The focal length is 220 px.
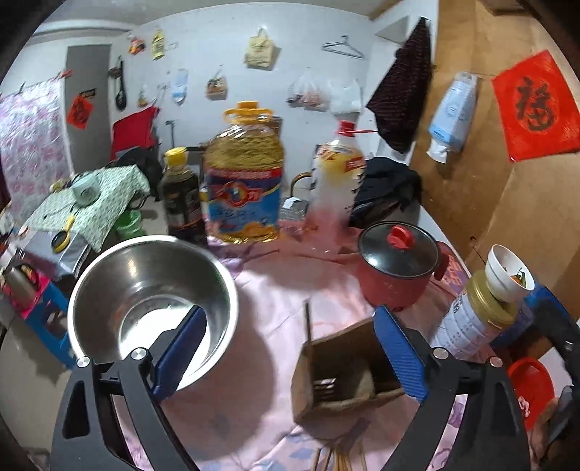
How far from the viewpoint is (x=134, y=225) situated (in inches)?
55.09

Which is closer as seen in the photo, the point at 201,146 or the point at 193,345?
the point at 193,345

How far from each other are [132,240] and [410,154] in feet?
4.148

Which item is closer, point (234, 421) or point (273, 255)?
point (234, 421)

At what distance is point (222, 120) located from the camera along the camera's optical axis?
6.765 feet

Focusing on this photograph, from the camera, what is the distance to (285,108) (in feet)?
6.538

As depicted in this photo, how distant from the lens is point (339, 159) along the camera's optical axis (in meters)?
0.376

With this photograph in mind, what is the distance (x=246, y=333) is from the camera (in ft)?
1.208

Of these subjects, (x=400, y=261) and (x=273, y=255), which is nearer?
(x=400, y=261)

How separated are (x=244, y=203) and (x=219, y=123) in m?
2.194

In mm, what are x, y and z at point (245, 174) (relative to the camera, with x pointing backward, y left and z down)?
(-390, 83, -132)

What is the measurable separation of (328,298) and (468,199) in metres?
0.651

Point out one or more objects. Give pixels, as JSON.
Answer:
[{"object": "brown utensil holder", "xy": [344, 377]}]

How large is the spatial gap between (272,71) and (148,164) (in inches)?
61.00

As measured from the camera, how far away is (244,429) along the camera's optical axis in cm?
23.7

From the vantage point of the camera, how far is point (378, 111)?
940 mm

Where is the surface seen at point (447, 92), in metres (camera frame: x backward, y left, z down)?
(-0.572, -0.635, -0.625)

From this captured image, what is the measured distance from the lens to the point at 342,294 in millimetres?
459
